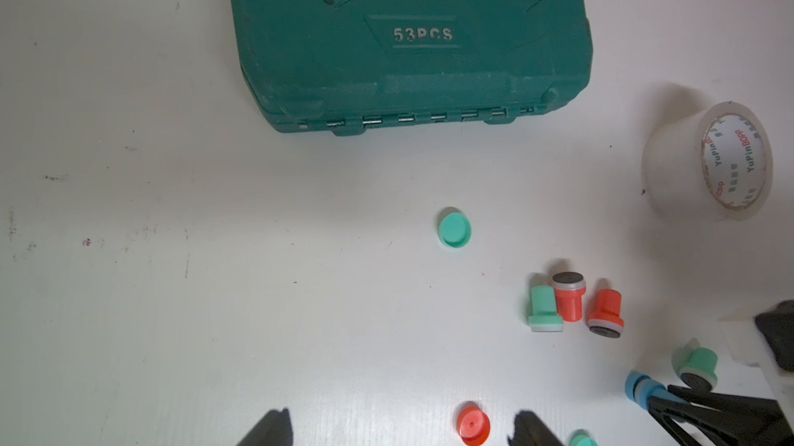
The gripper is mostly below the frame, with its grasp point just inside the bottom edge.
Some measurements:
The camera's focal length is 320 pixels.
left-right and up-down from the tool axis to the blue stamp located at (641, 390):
8.4 in to the right / 5.8 in down
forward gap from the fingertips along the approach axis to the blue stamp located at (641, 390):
5.4 in
